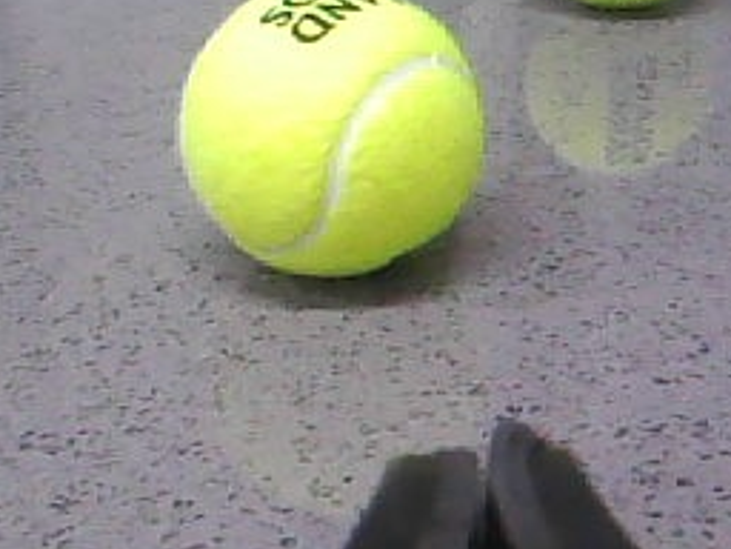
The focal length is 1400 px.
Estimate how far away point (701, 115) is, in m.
0.422
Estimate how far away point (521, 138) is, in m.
0.408
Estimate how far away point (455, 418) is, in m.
0.275
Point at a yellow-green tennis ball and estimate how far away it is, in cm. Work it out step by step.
Location: (335, 107)
Opposite edges: (197, 196), (461, 54)
Size in the image = √((461 − 197)² + (196 − 54)²) = 300 px
Physical size ≈ 6.6 cm
Depth = focal length × physical size ÷ size in the image = 1400 × 6.6 ÷ 300 = 30.8 cm
